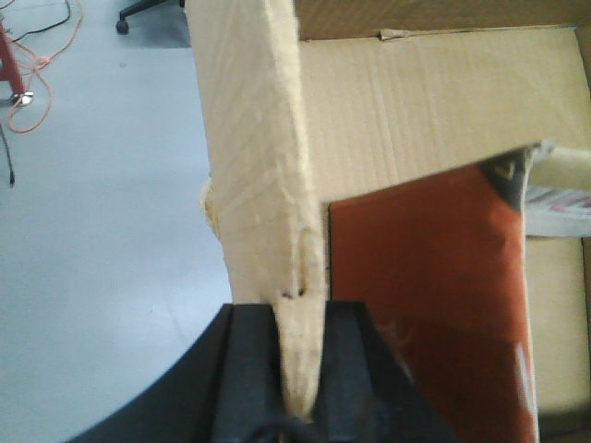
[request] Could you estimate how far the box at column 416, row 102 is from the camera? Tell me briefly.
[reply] Maybe 324 millimetres.
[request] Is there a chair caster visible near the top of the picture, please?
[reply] Yes, there is.
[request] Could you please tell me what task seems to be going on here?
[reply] Gripping a cardboard box's edge
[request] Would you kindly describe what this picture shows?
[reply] A dark gripper is at the edge of an open cardboard box holding a reddish-orange item, with a pale grey-blue floor, an orange cable and part of a wheeled chair base in the background.
